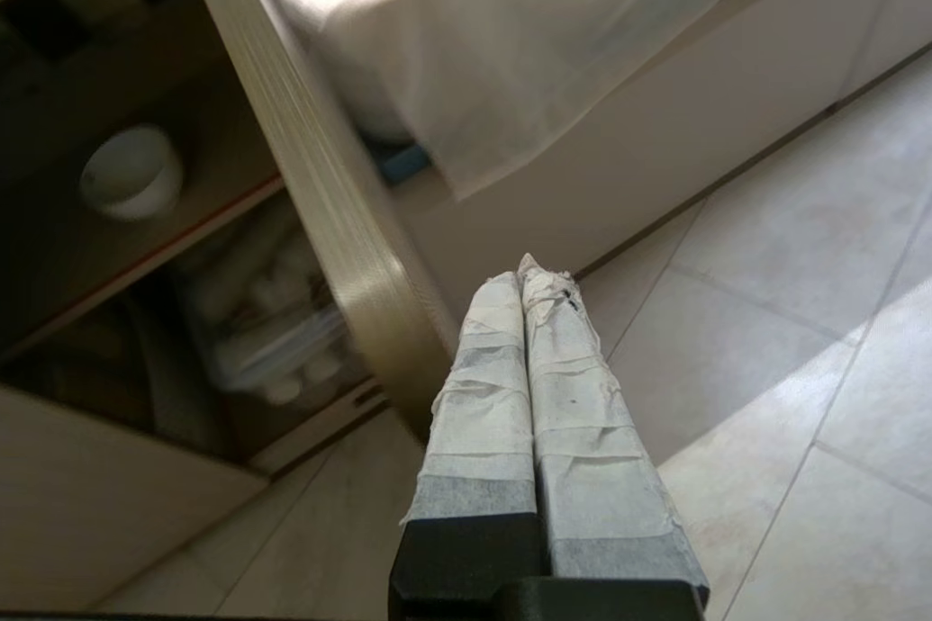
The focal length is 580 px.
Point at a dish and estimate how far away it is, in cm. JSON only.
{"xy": [131, 173], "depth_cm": 69.9}
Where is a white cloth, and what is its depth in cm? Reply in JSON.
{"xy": [507, 74], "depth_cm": 65.5}
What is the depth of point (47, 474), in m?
0.666
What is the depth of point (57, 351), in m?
0.787
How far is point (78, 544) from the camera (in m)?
0.812
